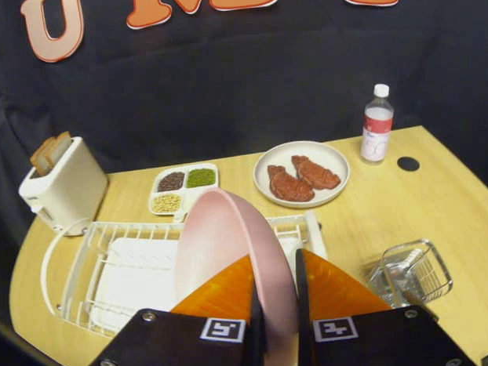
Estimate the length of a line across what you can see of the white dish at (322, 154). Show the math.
Actual span ≈ 19.9 cm
Opposite edges: (253, 174), (348, 174)
Apparent span = 348 - 253 = 95 px
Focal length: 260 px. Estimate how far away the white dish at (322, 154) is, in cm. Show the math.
Depth = focal length × actual span / apparent span = 260 × 19.9 / 95 = 54.5 cm
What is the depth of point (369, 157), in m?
0.542
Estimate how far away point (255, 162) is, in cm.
60.2
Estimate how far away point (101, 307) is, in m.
0.248
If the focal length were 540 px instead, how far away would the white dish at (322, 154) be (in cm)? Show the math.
Depth = focal length × actual span / apparent span = 540 × 19.9 / 95 = 113.1 cm
